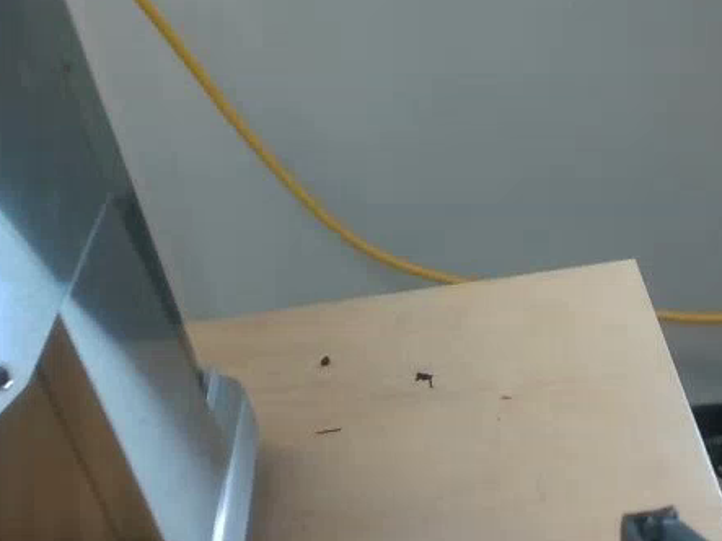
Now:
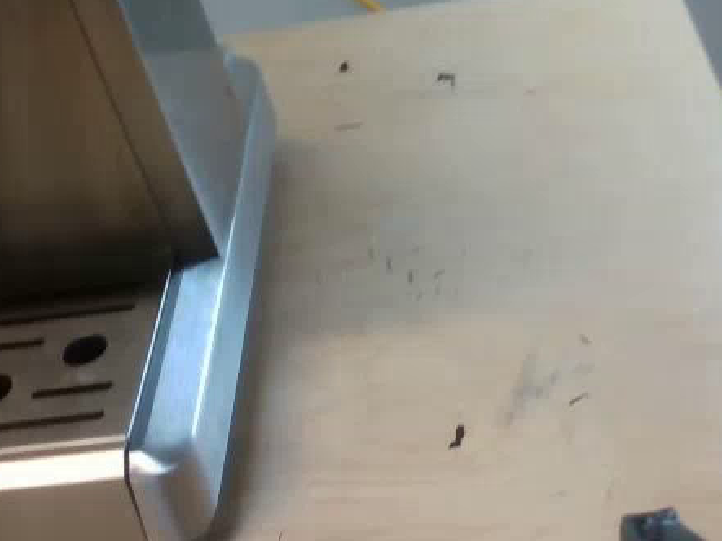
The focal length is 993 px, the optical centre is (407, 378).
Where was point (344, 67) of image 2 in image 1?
[325, 362]
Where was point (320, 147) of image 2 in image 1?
[300, 454]
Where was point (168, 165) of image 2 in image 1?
out of view
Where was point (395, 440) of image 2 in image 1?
out of view
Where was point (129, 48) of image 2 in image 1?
[113, 452]
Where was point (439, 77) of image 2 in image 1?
[417, 376]
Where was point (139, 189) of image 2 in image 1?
out of view
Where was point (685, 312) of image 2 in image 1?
out of view
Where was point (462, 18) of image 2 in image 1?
[439, 310]
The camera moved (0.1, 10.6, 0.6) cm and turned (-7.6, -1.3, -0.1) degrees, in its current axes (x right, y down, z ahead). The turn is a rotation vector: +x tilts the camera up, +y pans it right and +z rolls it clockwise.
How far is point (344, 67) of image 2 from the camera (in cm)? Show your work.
Same point in image 1: (325, 362)
Lens distortion: small
Without the rotation = (325, 362) rotated by (7.6, 1.3, 0.1) degrees = (347, 229)
Parallax in y = 229 - 67 = 162 px
Pixels from centre = 229 - 378 = -149 px
Depth = (focal length * move down - pixels from centre * move ahead) / parallax = (993 * 10.6 - (-149) * 0.6) / 162 = (10525.8 - (-89.4)) / 162 = 10615.2 / 162 = 65.5 cm
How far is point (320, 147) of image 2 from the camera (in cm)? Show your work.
Same point in image 1: (300, 454)
Lens distortion: small
Without the rotation = (300, 454) rotated by (7.6, 1.3, 0.1) degrees = (323, 322)
Parallax in y = 322 - 147 = 175 px
Pixels from centre = 322 - 378 = -56 px
Depth = (focal length * move down - pixels from centre * move ahead) / parallax = (993 * 10.6 - (-56) * 0.6) / 175 = (10525.8 - (-33.6)) / 175 = 10559.4 / 175 = 60.3 cm
